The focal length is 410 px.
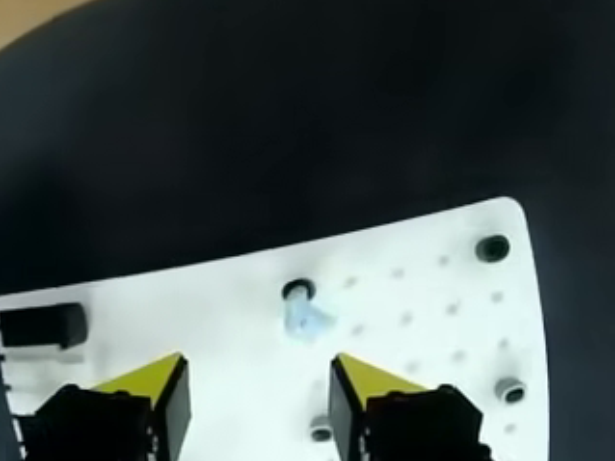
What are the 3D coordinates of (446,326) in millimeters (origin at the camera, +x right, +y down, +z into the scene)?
(58, 40, 160)

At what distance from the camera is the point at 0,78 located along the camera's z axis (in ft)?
0.753

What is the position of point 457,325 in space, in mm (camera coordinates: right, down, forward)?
(63, 39, 159)

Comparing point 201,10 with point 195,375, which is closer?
point 195,375

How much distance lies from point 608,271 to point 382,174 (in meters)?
0.120

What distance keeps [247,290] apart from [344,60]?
116 millimetres

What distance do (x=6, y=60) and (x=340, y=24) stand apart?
25.3cm

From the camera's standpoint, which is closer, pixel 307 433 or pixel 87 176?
pixel 307 433

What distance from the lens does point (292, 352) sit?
0.169 meters

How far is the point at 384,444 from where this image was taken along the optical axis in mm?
75

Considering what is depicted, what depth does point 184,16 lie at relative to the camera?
0.664 feet

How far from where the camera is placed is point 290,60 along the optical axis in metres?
0.188

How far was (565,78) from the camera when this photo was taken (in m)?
0.164

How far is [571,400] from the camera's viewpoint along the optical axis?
5.93 inches

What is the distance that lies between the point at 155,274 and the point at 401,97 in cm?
14.2

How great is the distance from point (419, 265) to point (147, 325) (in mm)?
127

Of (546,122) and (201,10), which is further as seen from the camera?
(201,10)

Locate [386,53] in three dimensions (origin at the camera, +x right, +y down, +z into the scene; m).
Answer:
(0.039, -0.084, 0.180)

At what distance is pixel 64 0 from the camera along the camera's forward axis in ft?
3.858

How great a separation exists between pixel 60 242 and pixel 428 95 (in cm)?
20.9

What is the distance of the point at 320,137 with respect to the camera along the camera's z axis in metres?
0.182
